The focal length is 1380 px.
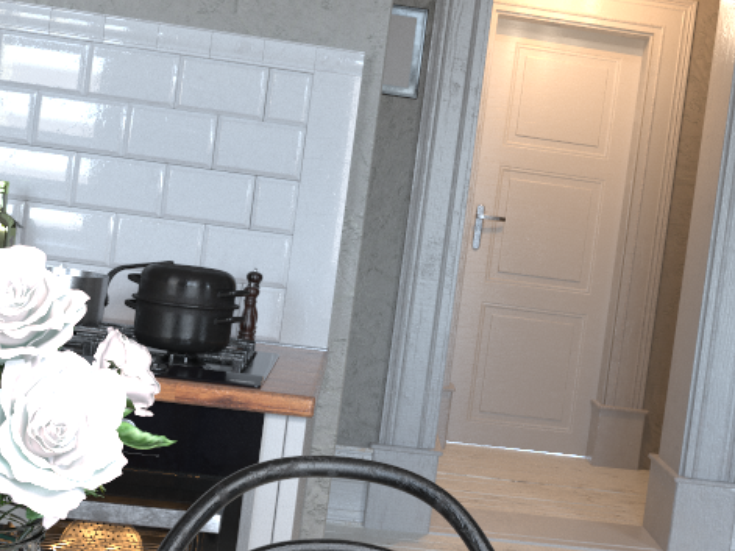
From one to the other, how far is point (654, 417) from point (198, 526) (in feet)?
18.8

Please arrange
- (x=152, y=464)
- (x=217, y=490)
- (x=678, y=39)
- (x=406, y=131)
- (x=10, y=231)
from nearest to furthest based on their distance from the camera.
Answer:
(x=217, y=490)
(x=152, y=464)
(x=10, y=231)
(x=406, y=131)
(x=678, y=39)

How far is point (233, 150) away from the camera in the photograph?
10.1 feet

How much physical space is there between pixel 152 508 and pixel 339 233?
3.00ft

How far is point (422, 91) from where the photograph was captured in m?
5.07

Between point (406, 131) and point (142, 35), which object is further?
point (406, 131)

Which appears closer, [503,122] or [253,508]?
[253,508]

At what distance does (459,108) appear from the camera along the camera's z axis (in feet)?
16.6

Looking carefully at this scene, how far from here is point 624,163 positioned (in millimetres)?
7051

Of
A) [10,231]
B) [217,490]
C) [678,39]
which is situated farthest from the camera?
[678,39]

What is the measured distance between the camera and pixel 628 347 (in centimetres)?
692

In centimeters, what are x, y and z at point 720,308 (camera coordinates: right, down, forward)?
(132, 12, 509)

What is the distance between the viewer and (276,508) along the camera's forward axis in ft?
7.91

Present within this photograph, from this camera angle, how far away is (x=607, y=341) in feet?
22.9

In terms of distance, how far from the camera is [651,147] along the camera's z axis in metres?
6.87

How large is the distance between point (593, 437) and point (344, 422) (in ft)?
7.28

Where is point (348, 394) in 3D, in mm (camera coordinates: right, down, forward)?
(-65, 435, 5133)

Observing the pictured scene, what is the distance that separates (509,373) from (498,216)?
82 centimetres

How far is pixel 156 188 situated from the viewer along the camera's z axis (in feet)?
10.1

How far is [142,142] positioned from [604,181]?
4.34m

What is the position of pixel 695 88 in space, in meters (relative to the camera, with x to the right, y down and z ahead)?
(1.65, -0.95, 6.86)

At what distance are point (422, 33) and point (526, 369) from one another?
255cm

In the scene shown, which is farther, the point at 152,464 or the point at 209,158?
the point at 209,158
